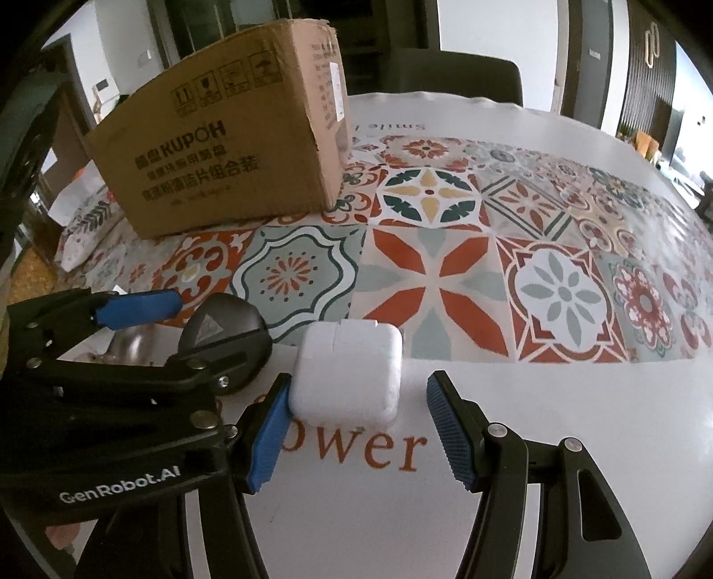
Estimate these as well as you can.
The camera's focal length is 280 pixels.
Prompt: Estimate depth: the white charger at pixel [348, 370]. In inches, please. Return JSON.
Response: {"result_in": 4.1}

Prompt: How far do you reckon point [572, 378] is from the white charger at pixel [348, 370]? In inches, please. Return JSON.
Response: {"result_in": 4.7}

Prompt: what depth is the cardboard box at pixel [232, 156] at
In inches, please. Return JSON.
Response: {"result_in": 6.3}

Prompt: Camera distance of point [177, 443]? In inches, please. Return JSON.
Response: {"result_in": 1.9}

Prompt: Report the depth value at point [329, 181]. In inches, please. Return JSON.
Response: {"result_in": 7.5}

